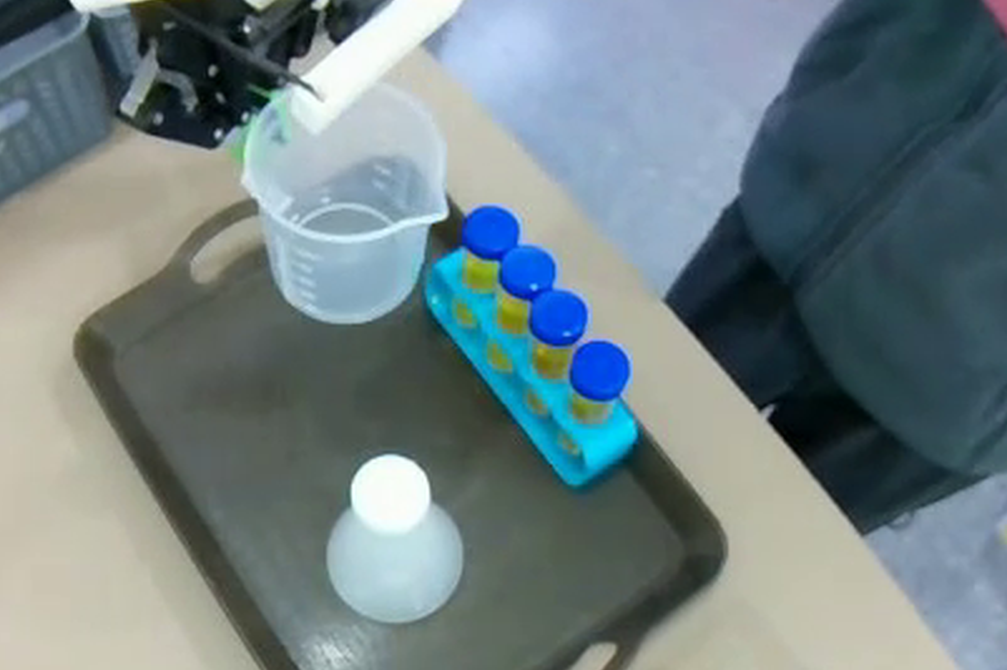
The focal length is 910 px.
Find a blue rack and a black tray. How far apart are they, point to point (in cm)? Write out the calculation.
Blue rack: pixel (578, 450), depth ≈ 56.6 cm
Black tray: pixel (244, 405), depth ≈ 60.8 cm
Gap in the image plane ≈ 22.0 cm
Depth gap = 60.8 - 56.6 = 4.2 cm
Straight-line distance = √(gap in the image plane² + depth gap²) = √(22.0² + 4.2²) = 22.4 cm
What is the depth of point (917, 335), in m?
0.554
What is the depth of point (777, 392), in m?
0.793
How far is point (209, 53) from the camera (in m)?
0.334
